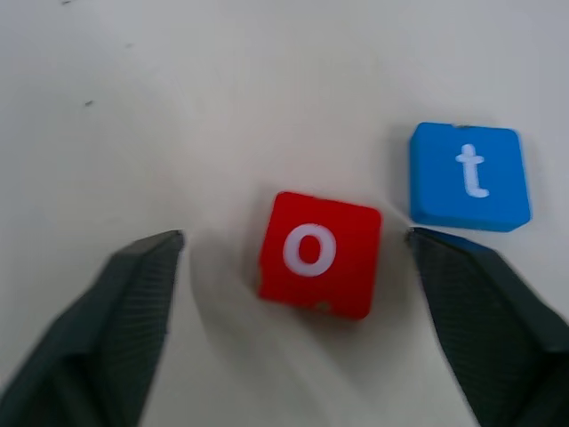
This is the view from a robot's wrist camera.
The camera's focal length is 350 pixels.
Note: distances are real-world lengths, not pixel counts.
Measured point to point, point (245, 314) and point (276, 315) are 1 cm apart.
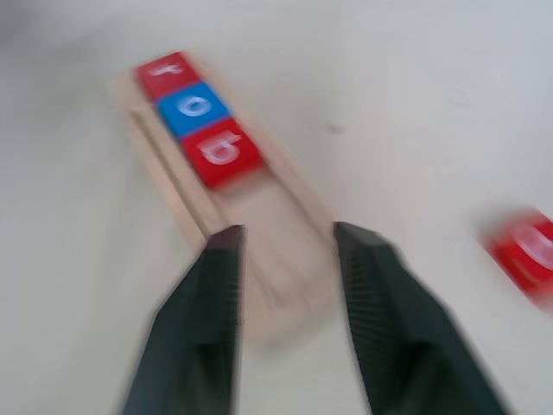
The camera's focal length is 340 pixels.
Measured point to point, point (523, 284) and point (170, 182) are 17 cm apart.
